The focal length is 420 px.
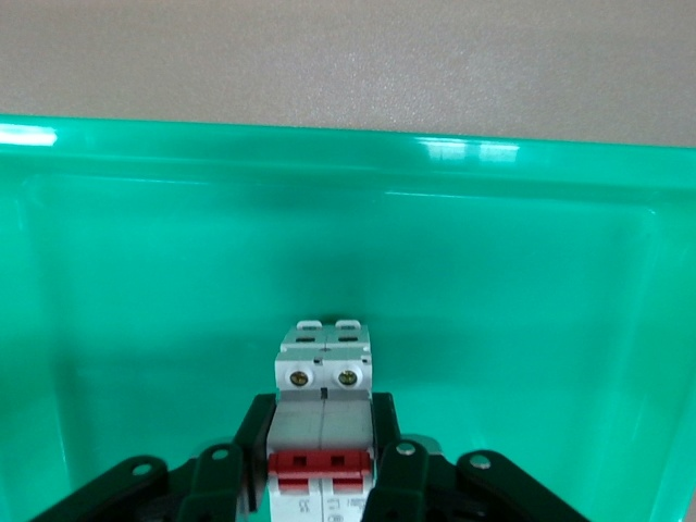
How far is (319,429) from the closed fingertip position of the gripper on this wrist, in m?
0.029

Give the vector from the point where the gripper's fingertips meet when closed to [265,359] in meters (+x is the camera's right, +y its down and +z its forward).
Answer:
(-0.031, -0.012, 0.044)

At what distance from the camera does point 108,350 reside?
0.685 feet

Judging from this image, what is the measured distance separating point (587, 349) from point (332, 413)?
133mm

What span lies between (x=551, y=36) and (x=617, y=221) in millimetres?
82

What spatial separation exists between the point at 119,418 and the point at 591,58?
0.277m

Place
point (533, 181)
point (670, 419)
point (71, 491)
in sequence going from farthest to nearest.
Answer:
point (71, 491)
point (670, 419)
point (533, 181)

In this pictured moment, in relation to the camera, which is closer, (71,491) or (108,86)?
(108,86)

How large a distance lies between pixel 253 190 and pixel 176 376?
0.104 m

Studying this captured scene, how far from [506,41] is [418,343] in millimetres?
134

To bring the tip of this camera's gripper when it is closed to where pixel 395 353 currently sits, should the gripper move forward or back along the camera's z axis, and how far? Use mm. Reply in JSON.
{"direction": "forward", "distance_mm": 40}

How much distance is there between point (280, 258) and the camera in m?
0.192

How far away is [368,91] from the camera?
0.171m

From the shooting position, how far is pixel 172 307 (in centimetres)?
20.1

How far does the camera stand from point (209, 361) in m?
0.209

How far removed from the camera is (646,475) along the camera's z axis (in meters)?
0.191

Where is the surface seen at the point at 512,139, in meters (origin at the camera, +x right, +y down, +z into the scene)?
(0.058, -0.044, 0.149)

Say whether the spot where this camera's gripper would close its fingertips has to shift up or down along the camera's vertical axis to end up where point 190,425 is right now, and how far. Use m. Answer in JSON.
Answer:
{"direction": "down", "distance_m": 0.026}

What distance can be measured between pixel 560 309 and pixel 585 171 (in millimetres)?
71

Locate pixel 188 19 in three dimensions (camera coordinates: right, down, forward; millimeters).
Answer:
(-64, -97, 165)

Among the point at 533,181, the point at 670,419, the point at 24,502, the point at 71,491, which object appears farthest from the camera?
the point at 71,491

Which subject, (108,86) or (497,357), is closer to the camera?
(108,86)

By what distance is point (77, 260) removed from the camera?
19.6cm

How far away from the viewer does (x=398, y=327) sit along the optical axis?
0.200m

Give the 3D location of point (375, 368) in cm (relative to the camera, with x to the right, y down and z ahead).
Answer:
(1.2, 5.2, 20.7)

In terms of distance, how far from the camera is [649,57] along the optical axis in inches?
6.45

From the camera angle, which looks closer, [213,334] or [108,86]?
[108,86]
